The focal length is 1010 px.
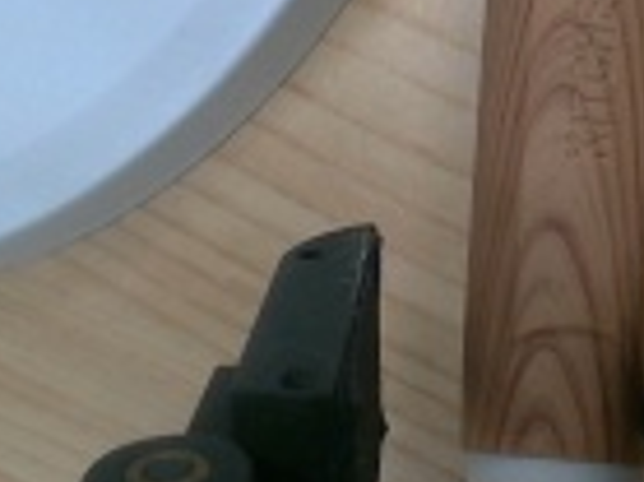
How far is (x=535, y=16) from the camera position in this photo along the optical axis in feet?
0.365

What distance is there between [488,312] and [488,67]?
29 millimetres

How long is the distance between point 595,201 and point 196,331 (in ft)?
0.231

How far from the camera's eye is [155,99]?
0.483 feet

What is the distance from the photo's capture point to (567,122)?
0.107 meters

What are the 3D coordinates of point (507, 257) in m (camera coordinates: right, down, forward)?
(0.020, 0.002, 0.107)

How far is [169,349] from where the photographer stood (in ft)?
0.512

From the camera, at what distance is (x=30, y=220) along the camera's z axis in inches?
6.08

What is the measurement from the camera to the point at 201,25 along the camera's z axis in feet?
0.477

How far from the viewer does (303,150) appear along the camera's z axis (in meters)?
0.149

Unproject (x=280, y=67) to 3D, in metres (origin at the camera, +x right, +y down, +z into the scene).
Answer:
(-0.005, -0.025, 0.148)

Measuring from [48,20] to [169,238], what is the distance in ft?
0.121

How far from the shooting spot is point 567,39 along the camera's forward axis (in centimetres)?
10.9

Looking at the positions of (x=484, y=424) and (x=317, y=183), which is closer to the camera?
(x=484, y=424)

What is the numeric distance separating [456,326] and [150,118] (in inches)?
2.06

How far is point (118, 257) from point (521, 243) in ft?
0.248

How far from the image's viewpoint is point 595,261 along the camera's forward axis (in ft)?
0.342

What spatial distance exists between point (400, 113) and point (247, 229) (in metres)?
0.029

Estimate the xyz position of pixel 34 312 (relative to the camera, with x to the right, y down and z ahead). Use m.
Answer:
(-0.045, 0.012, 0.167)
